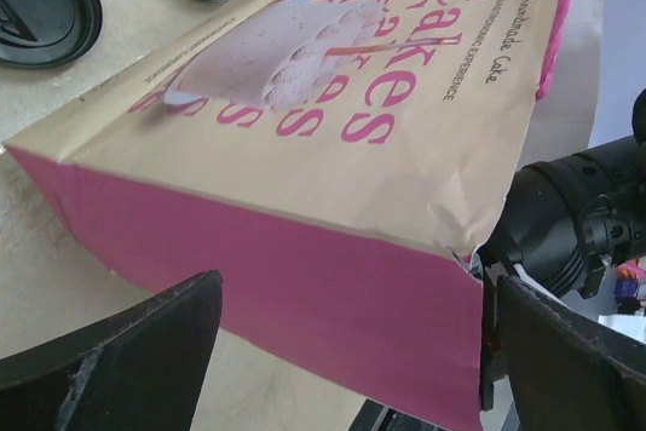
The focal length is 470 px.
Prompt: With respect to the gripper, is the lid at (45, 18) located on the left or on the right?
Response: left

Prompt: If you want to line up with the bag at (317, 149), is it a left or a right move?
Response: left

Prompt: Measured only along the gripper's pointing direction, how far away from the fingertips is the lid at (45, 18), in centimeters?
Response: 20.8 cm

Prompt: What is the forward (approach-axis) distance from the jaw tips to the bag, in centimeters?
Response: 4.6 cm

